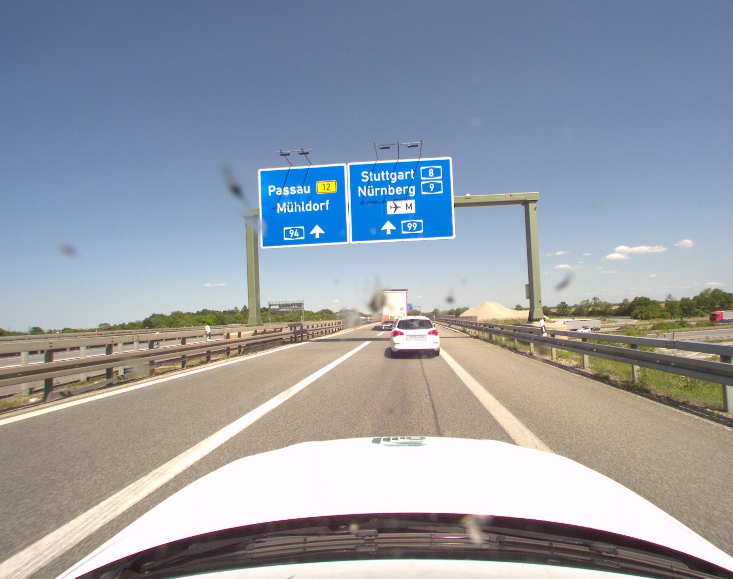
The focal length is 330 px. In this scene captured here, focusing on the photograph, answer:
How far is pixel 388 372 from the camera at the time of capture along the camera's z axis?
8.40 m

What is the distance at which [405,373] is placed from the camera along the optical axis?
27.2ft

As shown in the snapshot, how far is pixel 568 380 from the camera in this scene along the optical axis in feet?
22.1

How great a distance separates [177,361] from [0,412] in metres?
4.25

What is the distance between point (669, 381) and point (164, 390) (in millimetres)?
10348

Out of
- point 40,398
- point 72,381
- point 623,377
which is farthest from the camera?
point 72,381

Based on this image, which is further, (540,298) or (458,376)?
(540,298)

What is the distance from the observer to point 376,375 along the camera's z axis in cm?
822

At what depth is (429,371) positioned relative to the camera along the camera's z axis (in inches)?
331

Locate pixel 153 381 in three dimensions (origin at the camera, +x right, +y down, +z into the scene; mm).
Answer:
(-5196, 2244, 8504)

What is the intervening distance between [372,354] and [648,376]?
8.63 m

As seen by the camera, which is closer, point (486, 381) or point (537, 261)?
point (486, 381)

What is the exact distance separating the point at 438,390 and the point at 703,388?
4809 millimetres

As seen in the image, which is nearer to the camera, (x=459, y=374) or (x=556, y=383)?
(x=556, y=383)

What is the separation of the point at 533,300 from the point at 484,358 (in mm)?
7271

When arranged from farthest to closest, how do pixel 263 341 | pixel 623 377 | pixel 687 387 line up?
1. pixel 263 341
2. pixel 623 377
3. pixel 687 387

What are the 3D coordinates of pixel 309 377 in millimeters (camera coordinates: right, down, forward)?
(-1389, 2154, 8259)

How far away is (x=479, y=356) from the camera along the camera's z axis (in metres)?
10.9

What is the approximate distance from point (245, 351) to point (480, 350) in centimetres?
1061

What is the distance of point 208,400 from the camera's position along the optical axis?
6191mm

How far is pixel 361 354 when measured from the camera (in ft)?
41.6

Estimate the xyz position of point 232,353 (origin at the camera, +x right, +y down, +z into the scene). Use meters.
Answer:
(-5.52, 2.66, 14.20)

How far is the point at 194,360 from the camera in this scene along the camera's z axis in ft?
43.8
